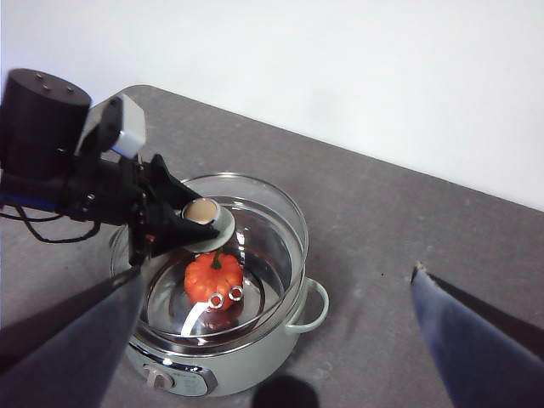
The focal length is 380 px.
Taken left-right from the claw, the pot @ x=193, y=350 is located 0.089 m left.
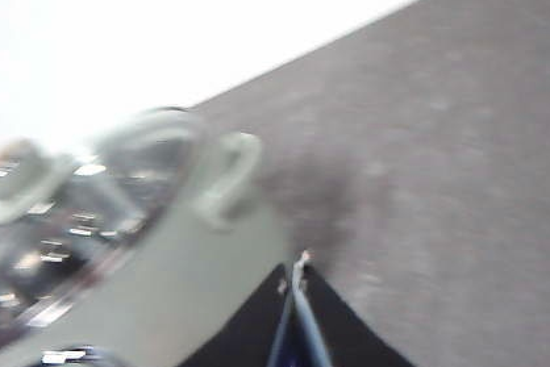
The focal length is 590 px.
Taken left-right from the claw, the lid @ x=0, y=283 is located 0.232 m left.
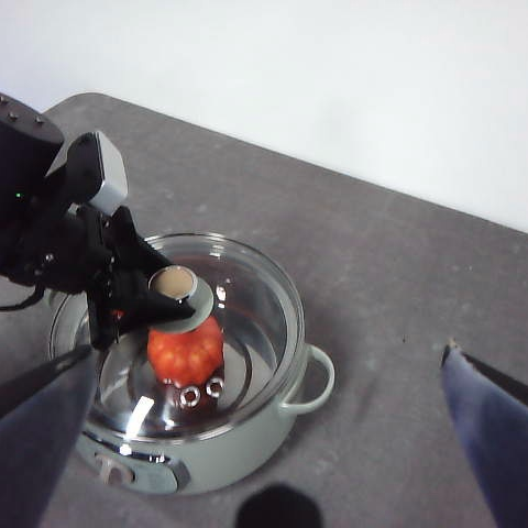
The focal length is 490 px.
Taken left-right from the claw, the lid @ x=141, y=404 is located 0.139 m left.
